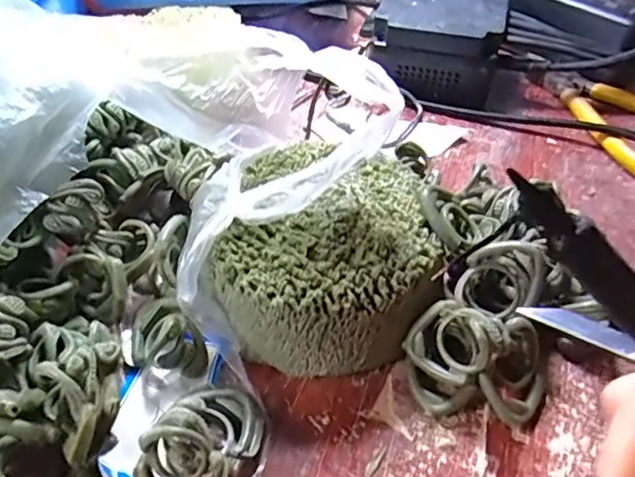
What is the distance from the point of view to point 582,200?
0.312 meters

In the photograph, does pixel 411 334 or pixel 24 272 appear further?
pixel 24 272

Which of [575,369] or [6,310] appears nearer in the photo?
[6,310]

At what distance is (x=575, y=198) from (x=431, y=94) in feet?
0.370

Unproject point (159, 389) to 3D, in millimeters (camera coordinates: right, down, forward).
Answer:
(-63, 60, 229)

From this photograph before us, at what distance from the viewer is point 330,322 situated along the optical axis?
0.706 ft

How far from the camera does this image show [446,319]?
0.729 feet

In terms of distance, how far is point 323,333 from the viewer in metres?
0.218

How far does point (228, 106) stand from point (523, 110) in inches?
8.41

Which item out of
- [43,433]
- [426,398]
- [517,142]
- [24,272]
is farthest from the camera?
[517,142]

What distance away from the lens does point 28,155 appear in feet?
0.524

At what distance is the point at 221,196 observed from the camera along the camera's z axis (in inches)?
9.12

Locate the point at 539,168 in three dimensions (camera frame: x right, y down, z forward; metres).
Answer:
(0.128, -0.040, 0.331)

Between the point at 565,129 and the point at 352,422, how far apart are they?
8.99 inches

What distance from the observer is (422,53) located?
354 mm

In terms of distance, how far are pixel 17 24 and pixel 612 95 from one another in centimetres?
34.2

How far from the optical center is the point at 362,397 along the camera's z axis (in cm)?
22.8

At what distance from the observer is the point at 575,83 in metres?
0.377

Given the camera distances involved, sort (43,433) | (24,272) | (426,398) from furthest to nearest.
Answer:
(24,272) → (426,398) → (43,433)

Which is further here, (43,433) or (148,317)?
(148,317)

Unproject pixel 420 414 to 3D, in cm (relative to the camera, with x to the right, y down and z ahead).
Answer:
(4.0, 6.8, 22.3)

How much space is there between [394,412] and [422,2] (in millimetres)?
262

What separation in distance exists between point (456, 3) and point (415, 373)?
25.2 centimetres
